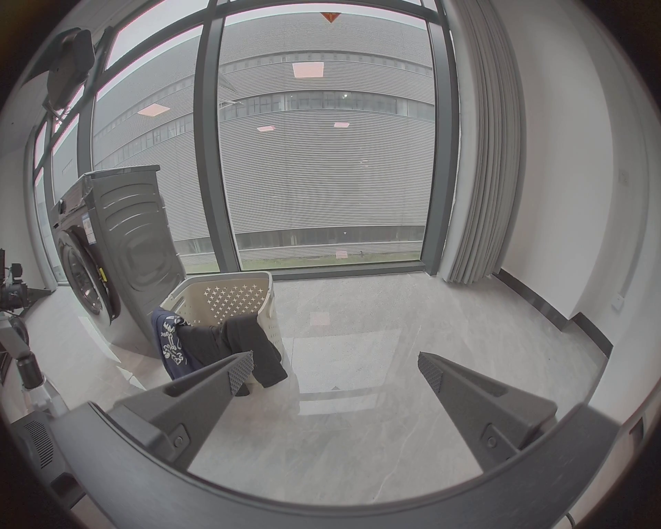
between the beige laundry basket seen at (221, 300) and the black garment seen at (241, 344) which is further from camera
beige laundry basket

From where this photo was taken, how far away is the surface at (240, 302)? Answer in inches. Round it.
27

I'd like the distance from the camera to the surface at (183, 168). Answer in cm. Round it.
88

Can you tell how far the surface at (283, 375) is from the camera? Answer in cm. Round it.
47

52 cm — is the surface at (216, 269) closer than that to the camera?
No

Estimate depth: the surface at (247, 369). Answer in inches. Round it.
4

